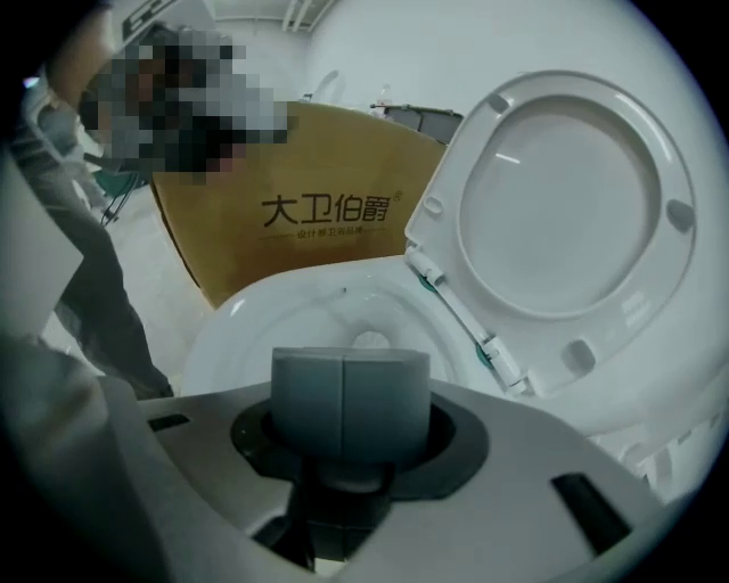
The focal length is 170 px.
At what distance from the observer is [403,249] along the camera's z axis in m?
0.638

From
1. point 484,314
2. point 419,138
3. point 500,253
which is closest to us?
point 500,253

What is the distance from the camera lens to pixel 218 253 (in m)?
0.341

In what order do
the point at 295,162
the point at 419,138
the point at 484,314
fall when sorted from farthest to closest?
the point at 419,138
the point at 295,162
the point at 484,314

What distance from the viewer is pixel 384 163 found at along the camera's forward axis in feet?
1.215

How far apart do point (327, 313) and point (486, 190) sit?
1.107ft

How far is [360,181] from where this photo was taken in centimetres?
38.5

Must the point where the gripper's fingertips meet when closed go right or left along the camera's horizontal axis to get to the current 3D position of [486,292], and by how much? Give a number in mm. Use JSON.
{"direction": "right", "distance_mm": 178}

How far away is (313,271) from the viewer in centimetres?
28.2

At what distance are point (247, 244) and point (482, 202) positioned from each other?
485 millimetres

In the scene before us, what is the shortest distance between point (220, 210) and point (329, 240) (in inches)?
11.14

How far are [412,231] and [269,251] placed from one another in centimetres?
35.2

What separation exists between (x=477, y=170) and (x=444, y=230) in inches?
4.18

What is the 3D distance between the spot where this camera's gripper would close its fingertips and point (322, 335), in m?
0.232

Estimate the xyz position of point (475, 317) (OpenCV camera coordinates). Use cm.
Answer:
(17.8, 4.4, 24.4)

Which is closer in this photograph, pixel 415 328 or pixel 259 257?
pixel 415 328

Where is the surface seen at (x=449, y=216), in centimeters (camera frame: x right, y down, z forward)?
(13.6, -11.5, 24.5)

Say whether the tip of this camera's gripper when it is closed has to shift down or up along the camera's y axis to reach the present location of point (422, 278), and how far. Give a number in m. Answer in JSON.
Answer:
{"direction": "up", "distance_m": 0.074}

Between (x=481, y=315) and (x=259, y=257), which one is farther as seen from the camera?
(x=259, y=257)

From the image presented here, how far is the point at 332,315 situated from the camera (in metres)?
0.329

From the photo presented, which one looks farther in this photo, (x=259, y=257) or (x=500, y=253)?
(x=259, y=257)

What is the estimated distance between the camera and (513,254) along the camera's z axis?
0.184 meters

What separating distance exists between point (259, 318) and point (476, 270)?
0.330 m

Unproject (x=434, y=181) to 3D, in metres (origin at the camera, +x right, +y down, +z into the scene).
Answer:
(0.121, -0.183, 0.252)

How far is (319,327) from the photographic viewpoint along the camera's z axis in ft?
1.045

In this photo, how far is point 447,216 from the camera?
0.816 feet

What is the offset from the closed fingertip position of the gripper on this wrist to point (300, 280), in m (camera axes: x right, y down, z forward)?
(-0.096, -0.067, 0.162)
